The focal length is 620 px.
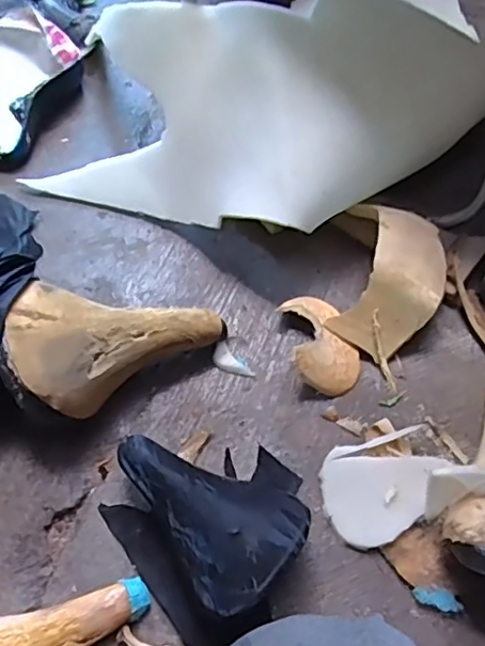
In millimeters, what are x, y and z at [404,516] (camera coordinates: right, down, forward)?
(162, 193, 610)

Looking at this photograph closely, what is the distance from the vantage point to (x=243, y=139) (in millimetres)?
685

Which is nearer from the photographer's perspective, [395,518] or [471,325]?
[395,518]

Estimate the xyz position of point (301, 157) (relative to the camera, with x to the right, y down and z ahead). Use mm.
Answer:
(64, -178, 675)

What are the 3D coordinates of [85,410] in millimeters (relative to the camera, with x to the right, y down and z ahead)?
(-159, 89, 621)

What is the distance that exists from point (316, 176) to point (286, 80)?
0.105 meters

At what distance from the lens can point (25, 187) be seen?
2.647ft

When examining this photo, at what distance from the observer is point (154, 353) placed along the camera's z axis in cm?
66.1

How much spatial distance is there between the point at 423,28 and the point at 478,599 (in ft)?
2.001

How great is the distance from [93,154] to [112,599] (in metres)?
0.572

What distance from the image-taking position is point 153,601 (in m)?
0.586

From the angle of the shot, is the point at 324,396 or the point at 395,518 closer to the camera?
the point at 395,518

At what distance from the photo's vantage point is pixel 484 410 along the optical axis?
0.667 meters

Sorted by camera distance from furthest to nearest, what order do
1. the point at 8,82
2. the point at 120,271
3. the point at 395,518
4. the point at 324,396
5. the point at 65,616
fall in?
the point at 8,82 → the point at 120,271 → the point at 324,396 → the point at 395,518 → the point at 65,616

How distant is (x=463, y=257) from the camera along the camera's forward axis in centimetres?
73.7

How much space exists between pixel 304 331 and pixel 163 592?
0.316m

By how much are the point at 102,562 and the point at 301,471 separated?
0.729ft

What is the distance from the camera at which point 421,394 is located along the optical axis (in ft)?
2.248

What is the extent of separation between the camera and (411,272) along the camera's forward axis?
0.674 metres

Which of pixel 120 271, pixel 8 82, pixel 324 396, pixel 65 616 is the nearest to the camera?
pixel 65 616

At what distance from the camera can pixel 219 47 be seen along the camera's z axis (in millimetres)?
686

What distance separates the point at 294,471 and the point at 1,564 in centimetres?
31.0

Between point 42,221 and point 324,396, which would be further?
point 42,221
